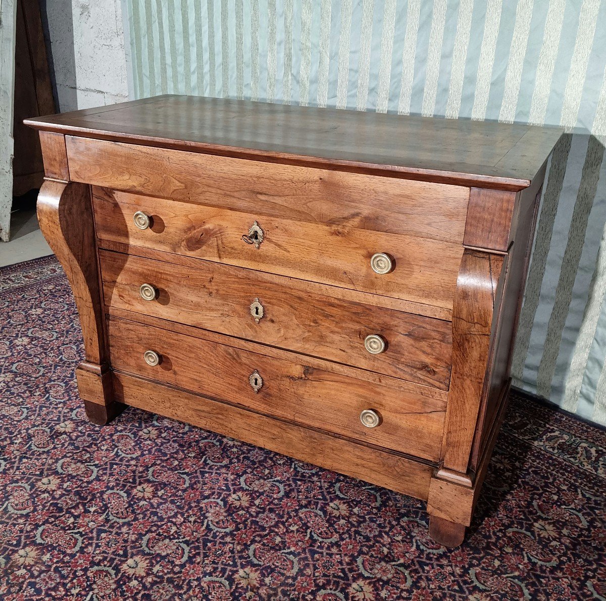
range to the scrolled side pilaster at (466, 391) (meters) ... 2.08
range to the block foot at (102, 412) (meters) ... 2.62
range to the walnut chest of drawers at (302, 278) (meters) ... 2.21
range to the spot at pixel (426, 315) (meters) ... 2.10
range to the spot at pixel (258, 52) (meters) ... 2.96
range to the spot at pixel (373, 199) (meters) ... 2.03
